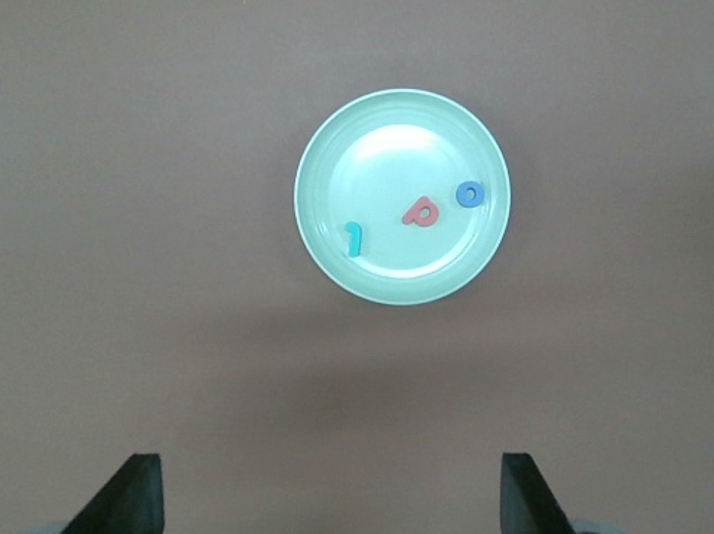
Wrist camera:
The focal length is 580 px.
Aligning with the green plate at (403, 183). Lateral correction? Vertical correction? (Unit: cm) right by 4.1 / up by 9.1
tcp to the green plate along the approach axis, how far
(Unit: cm) Leave out the unit. 38.8
